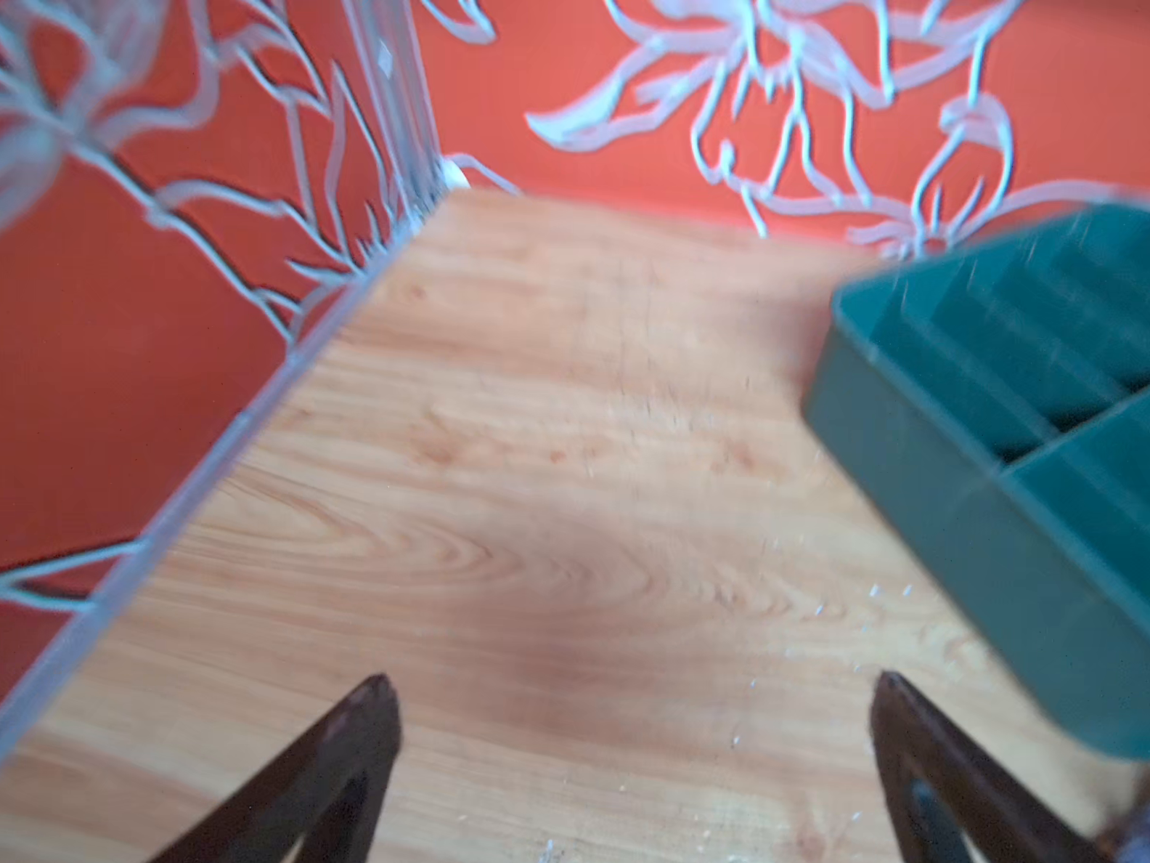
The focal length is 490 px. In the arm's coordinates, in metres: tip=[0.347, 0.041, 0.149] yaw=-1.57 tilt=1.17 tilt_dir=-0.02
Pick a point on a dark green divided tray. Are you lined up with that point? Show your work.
Dark green divided tray: at (980, 528)
Spot straight below the gripper: (609, 790)
Gap right in the picture ≈ 0.165 m
Gap up in the picture ≈ 0.084 m
Picture right, in the arm's axes = (cos(yaw), sin(yaw)) = (cos(-1.57), sin(-1.57)) = (0.001, -1.000)
Picture up, in the arm's axes = (-sin(yaw), cos(yaw)) = (1.000, 0.001)
Move = gap right · picture right + gap up · picture up = 0.165 · (0.001, -1.000) + 0.084 · (1.000, 0.001) = (0.084, -0.165) m
Target = tip + move = (0.347, 0.041) + (0.084, -0.165) = (0.431, -0.124) m
Distance to move = √(0.084² + (-0.165)²) = 0.185 m
Lined up (within 0.02 m)? 0.185 ≥ 0.02, so no
